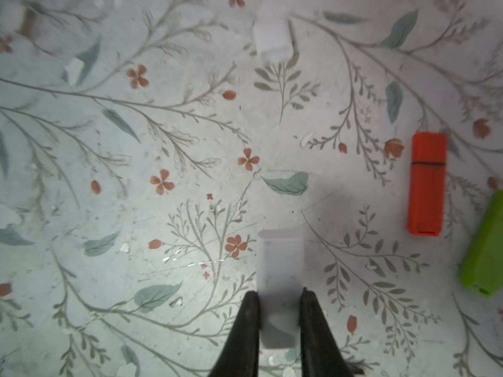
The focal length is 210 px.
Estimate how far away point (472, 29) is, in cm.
12.6
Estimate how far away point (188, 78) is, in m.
0.130
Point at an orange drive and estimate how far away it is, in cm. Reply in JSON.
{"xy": [427, 184], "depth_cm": 12.0}
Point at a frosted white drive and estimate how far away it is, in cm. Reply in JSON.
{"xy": [279, 261], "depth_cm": 8.8}
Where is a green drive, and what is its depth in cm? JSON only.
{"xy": [496, 243], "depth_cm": 11.8}
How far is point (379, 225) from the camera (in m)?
0.128
